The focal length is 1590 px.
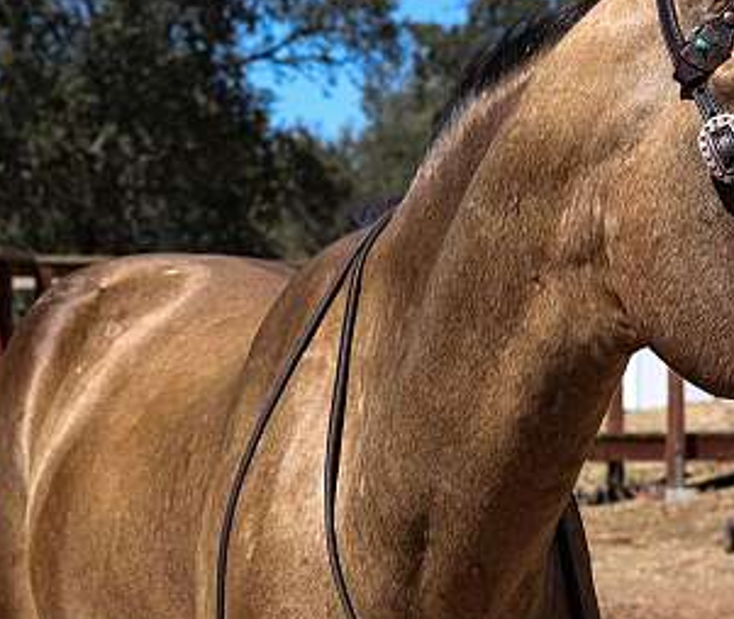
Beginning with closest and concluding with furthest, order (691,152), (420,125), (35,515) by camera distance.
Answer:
(691,152) → (35,515) → (420,125)

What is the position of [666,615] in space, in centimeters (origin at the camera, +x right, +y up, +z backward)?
(158, -161, -824)

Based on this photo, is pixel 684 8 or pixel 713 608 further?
pixel 713 608

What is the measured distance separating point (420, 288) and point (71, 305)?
185 cm

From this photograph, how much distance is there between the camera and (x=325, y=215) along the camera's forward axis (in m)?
22.8

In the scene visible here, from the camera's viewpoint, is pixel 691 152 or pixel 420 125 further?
pixel 420 125

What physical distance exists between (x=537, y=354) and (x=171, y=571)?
980 mm

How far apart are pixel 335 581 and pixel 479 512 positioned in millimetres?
239

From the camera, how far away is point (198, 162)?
65.8ft

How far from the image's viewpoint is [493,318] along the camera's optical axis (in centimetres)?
204

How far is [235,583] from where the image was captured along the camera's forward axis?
2309 mm

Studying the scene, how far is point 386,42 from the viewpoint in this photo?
72.3ft

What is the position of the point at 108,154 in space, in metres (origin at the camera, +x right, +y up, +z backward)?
(-3.11, 1.86, -19.33)

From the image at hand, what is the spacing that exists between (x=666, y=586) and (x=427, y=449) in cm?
723

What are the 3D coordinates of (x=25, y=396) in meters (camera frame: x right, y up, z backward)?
(-0.81, -0.21, -3.79)

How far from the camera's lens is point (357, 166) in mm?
42147

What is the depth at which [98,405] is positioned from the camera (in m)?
3.44

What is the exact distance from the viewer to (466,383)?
207cm

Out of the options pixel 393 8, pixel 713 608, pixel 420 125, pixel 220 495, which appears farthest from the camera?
pixel 420 125

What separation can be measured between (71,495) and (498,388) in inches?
57.0

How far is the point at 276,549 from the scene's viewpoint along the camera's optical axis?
2258mm

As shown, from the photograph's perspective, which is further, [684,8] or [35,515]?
[35,515]

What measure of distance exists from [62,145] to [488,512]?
678 inches
